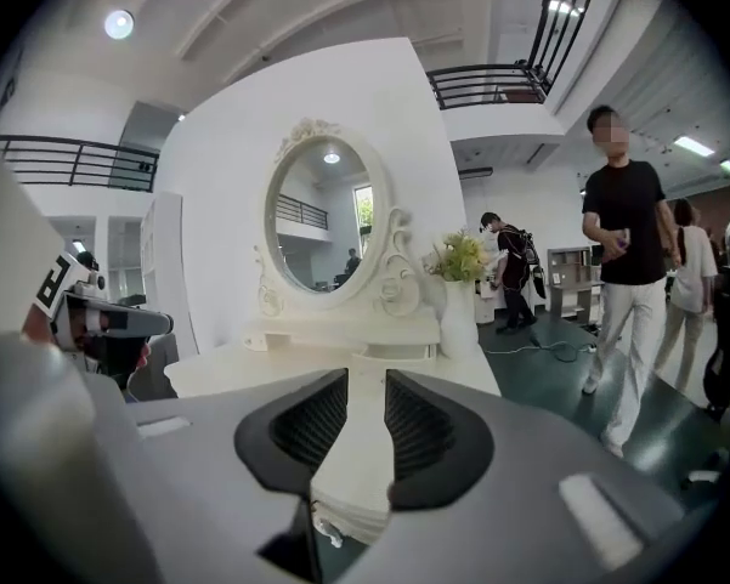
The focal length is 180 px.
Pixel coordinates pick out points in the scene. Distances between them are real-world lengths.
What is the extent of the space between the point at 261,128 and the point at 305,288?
2.887ft

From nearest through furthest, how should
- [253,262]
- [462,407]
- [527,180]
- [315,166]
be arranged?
[462,407], [315,166], [253,262], [527,180]

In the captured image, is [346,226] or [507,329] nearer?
[346,226]

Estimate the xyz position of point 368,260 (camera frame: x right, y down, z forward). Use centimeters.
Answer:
(1.1, -9.8, 56.2)

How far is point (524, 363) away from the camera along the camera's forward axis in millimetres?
1584

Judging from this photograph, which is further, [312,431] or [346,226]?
[346,226]

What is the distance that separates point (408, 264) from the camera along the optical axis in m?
0.541

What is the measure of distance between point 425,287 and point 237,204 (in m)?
0.988

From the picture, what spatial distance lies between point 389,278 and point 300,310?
1.253 ft

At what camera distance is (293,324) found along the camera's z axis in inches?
26.55

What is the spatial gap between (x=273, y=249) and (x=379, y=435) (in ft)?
2.474

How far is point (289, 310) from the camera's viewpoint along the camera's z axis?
73.4 centimetres

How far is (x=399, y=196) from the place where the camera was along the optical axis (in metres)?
0.529

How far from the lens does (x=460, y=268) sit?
434 millimetres

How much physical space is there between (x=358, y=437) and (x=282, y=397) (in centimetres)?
28.6

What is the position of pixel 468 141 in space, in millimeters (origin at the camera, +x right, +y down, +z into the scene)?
(1312, -1896, 1713)

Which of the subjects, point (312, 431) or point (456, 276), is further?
point (456, 276)

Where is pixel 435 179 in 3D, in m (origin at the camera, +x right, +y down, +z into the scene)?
(0.219, -0.349, 0.489)

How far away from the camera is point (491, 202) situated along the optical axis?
2.747 metres

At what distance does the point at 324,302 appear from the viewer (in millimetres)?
652

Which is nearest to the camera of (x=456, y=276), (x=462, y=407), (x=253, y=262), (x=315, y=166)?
(x=462, y=407)

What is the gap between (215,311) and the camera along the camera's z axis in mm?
1027

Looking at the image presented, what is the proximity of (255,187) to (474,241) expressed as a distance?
3.025 ft
